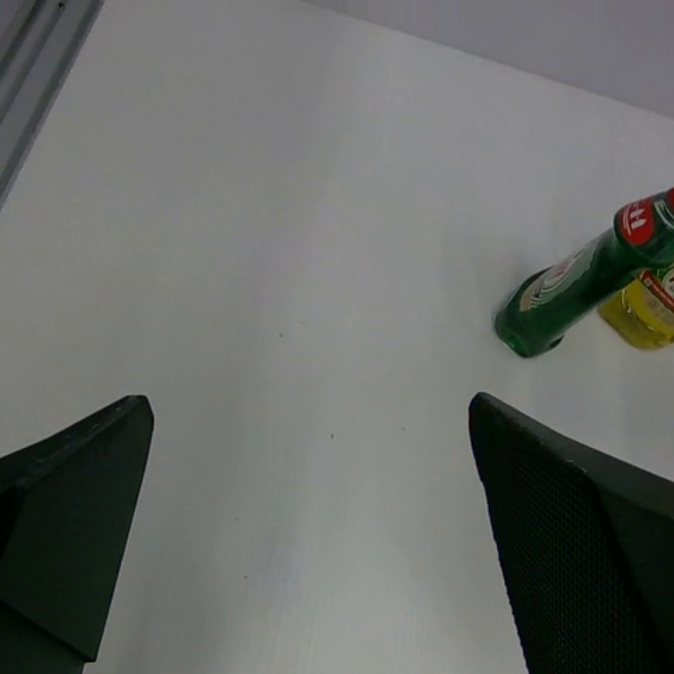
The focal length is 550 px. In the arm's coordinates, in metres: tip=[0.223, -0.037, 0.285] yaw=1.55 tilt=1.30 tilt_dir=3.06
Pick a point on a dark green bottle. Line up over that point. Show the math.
Dark green bottle: pixel (652, 230)
Going straight down, the gripper lands at: (232, 516)
Offset right in the image ≈ 0.249 m
Offset up in the image ≈ 0.165 m
Image right, in the arm's axes = (cos(yaw), sin(yaw)) = (cos(1.55), sin(1.55)) = (0.021, 1.000)
Image up, in the arm's axes = (-sin(yaw), cos(yaw)) = (-1.000, 0.021)
Move = offset right * image right + offset up * image up = 0.249 * (0.021, 1.000) + 0.165 * (-1.000, 0.021) = (-0.160, 0.252) m
Target = tip + move = (0.223, -0.037) + (-0.160, 0.252) = (0.063, 0.215) m
Length of the move = sqrt((-0.160)^2 + 0.252^2) = 0.299 m
Already lined up (within 0.02 m)? 0.299 >= 0.02, so no
